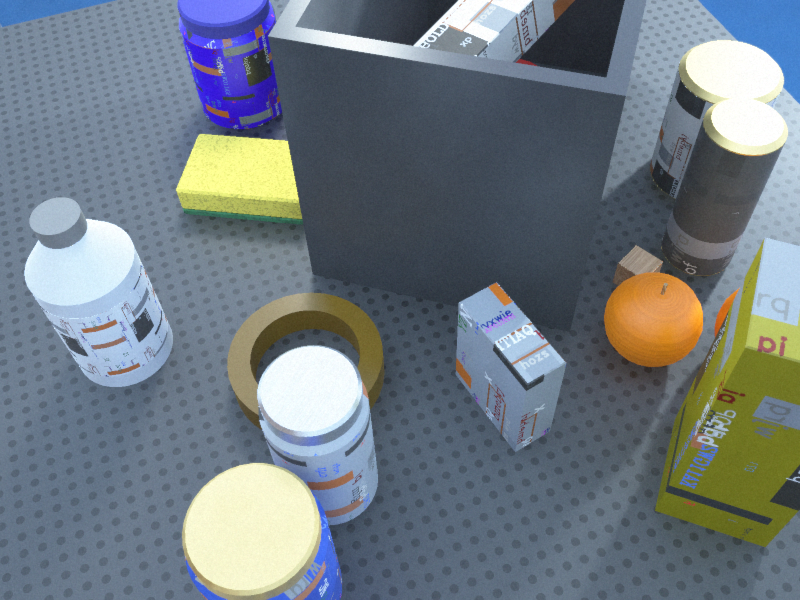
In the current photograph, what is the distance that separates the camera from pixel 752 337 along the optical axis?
381 mm

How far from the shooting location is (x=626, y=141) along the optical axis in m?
0.729

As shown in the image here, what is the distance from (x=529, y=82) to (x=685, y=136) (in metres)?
0.237

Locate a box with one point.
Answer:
[744, 412]

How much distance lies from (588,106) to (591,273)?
21.8 cm

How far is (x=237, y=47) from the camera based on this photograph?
677 millimetres

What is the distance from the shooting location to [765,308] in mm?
390

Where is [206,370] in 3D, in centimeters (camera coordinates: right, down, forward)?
(-13.9, 5.1, 60.6)

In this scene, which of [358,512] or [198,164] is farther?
[198,164]

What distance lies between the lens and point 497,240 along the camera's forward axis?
21.98 inches

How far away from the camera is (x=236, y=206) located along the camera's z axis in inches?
26.63

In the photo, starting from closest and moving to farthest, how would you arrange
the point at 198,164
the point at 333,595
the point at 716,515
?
the point at 333,595 → the point at 716,515 → the point at 198,164

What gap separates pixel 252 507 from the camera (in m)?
0.430

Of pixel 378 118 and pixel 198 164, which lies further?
pixel 198 164

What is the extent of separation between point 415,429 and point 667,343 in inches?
6.95

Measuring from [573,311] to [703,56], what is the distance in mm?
215

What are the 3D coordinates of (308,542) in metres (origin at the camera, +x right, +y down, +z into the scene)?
(-0.045, 0.120, 0.418)

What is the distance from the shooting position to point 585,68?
30.62 inches
